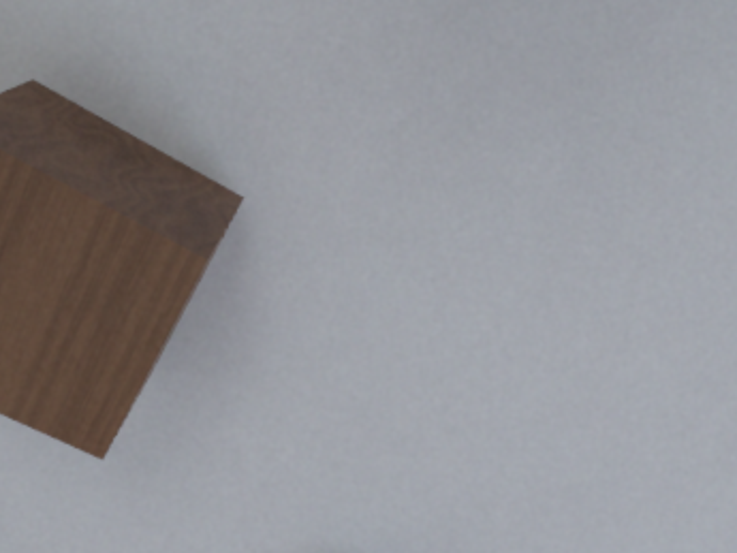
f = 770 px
Operator: Which is farther away in this picture, the surface at (206,485) or the surface at (97,127)? Return JSON.
Robot: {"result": "surface at (206,485)"}
Operator: If I'm looking through this camera, how far away is the surface at (656,453) (centimeters)? Return JSON.
Robot: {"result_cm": 24.1}
Operator: Quick one: depth of the surface at (631,366) (centimeters)? Return JSON.
Robot: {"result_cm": 22.8}
Operator: How far away does the surface at (22,210) sit from the point where this was shot (centimeters)? Return JSON.
Robot: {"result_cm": 17.0}
Operator: What's the z-distance of the surface at (624,105) from the camera (centimeters)? Return JSON.
Robot: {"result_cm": 19.8}
Operator: Can you tell how far the surface at (159,293) is from the camera (centimeters)? Return JSON.
Robot: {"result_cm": 17.7}
